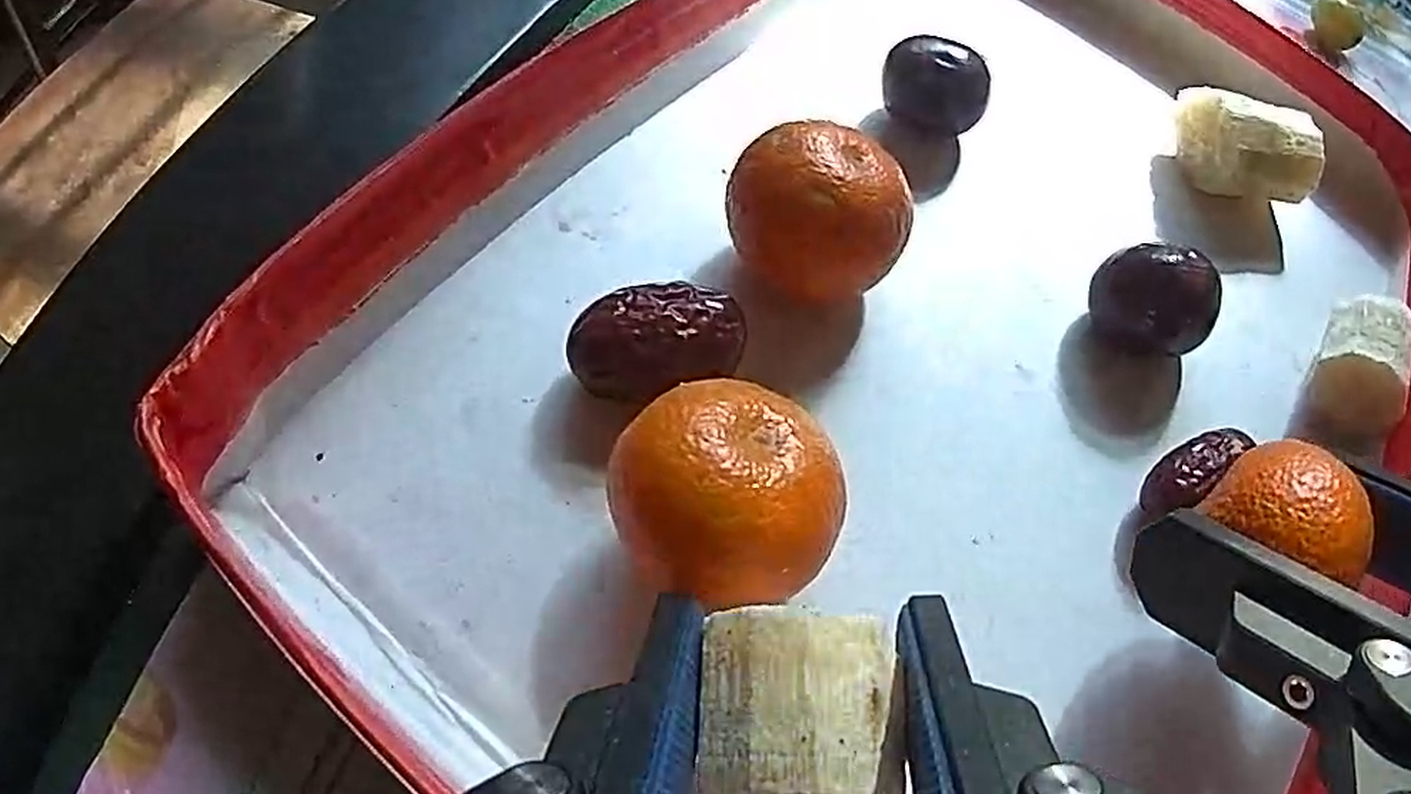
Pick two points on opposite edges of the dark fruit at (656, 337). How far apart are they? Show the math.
Real size ≈ 3.1 cm
Opposite edges: (570, 365), (741, 310)
Size in pixels = √((741 - 570)² + (365 - 310)²) = 180 px
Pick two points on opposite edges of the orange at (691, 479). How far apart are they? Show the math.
Real size ≈ 3.5 cm
Opposite edges: (613, 447), (835, 540)
Size in pixels = √((835 - 613)² + (540 - 447)²) = 241 px
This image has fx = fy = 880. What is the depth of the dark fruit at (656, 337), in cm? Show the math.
Distance = focal length × real size / size in pixels = 880 × 3.1 / 180 = 15.2 cm
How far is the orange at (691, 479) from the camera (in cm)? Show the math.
Distance = focal length × real size / size in pixels = 880 × 3.5 / 241 = 12.8 cm
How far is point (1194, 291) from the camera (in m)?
0.17
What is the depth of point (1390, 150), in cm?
23.0
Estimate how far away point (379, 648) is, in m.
0.13
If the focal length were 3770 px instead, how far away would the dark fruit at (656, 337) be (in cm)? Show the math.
Distance = focal length × real size / size in pixels = 3770 × 3.1 / 180 = 64.9 cm
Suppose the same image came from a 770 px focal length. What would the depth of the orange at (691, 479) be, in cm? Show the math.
Distance = focal length × real size / size in pixels = 770 × 3.5 / 241 = 11.2 cm
